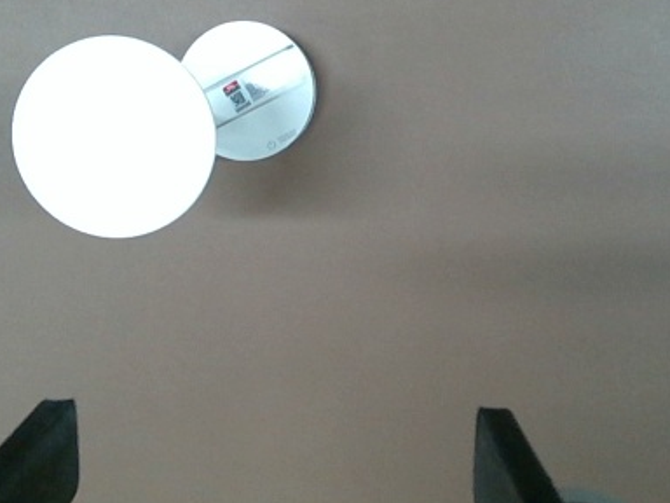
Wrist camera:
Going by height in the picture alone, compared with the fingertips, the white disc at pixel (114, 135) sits higher.
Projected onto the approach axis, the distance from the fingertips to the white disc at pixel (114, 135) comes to 23.7 cm.
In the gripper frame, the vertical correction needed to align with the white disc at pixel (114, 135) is 7.4 cm up.
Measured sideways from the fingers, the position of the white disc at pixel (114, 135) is 11.0 cm left.
